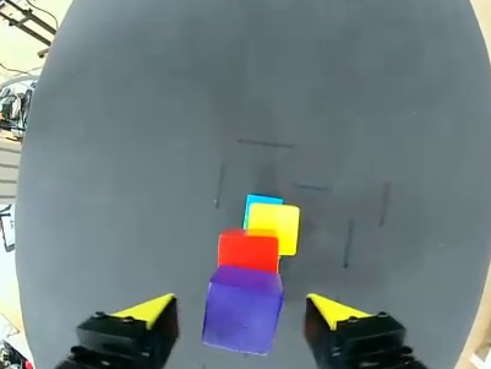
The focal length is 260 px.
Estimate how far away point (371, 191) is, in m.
0.232
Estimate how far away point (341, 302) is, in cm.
23.8
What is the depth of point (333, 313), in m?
0.087
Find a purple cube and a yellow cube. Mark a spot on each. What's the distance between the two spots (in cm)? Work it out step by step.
Purple cube: at (244, 297), depth ≈ 9.3 cm
Yellow cube: at (279, 220), depth ≈ 15.6 cm
Offset across the image ≈ 3.2 cm
Depth offset = 15.6 - 9.3 = 6.3 cm
Straight-line distance = √(offset across the image² + depth offset²) = √(3.2² + 6.3²) = 7.1 cm
